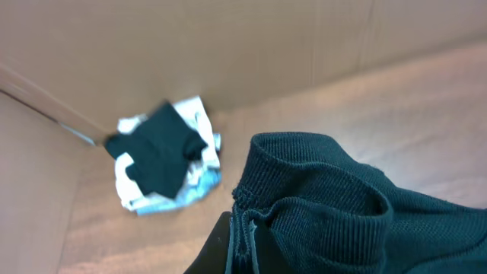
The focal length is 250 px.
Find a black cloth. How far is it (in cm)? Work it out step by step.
Pixel: (163, 144)
Opposite edges: (129, 177), (188, 127)
Apparent span = sqrt((188 - 129)^2 + (177 - 127)^2) = 77 px
True span: about 17.7 cm
Distance = focal length * true span / apparent span = 250 * 17.7 / 77 = 57.5 cm
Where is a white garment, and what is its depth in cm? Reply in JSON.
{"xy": [190, 109], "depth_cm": 67.6}
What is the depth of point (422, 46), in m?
0.705
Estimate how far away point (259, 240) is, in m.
0.070
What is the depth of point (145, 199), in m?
0.618
